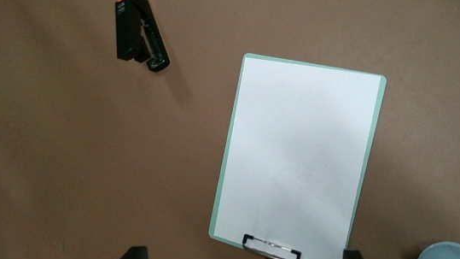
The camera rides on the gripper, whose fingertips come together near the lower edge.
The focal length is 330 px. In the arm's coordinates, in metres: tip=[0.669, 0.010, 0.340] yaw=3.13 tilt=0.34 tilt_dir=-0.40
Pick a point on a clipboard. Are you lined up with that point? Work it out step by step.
Clipboard: at (298, 161)
Spot straight below the gripper: (333, 178)
Gap right in the image ≈ -0.052 m
Gap up in the image ≈ 0.025 m
Image right, in the arm's axes = (cos(yaw), sin(yaw)) = (cos(3.13), sin(3.13)) = (-1.000, 0.012)
Image up, in the arm's axes = (-sin(yaw), cos(yaw)) = (-0.012, -1.000)
Move = gap right · image right + gap up · image up = -0.052 · (-1.000, 0.012) + 0.025 · (-0.012, -1.000) = (0.052, -0.026) m
New position = tip + move = (0.669, 0.010) + (0.052, -0.026) = (0.721, -0.016) m
Distance to move = √(0.052² + (-0.026)²) = 0.058 m
Lined up (within 0.02 m)? 0.058 ≥ 0.02, so no
